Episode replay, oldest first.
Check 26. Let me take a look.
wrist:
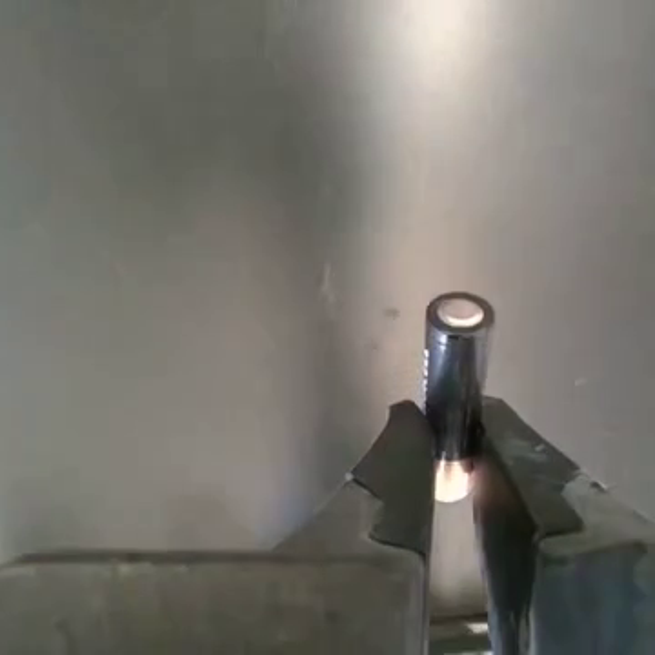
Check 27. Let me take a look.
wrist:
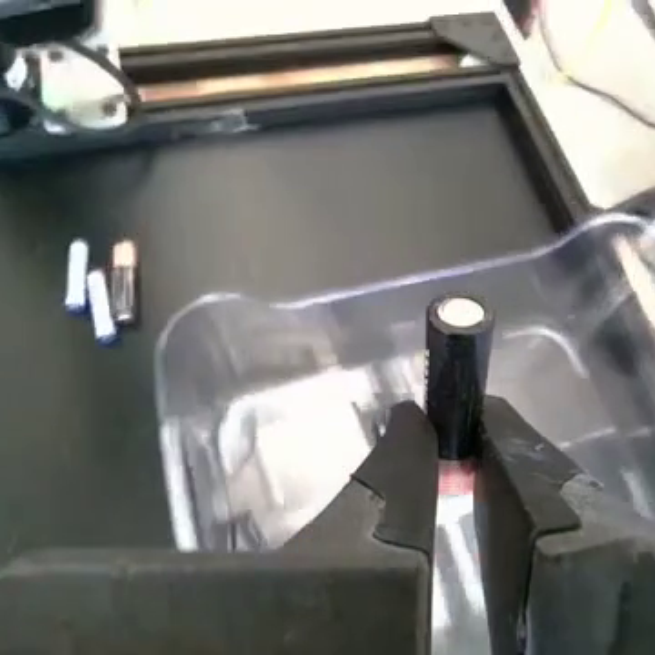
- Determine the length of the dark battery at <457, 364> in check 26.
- 34 millimeters
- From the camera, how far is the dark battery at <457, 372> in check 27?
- 91 millimeters
